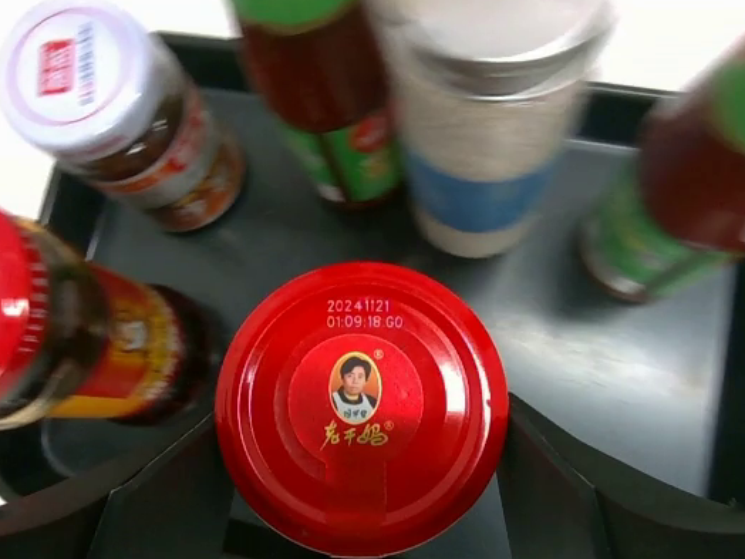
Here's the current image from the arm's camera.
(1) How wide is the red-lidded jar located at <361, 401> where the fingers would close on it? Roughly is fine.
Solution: Approximately 6 cm.
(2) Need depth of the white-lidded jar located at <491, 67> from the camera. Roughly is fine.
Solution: Approximately 12 cm.
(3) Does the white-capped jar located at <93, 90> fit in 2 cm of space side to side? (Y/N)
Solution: N.
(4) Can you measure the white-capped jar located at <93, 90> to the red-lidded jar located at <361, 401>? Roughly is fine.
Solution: Approximately 16 cm.
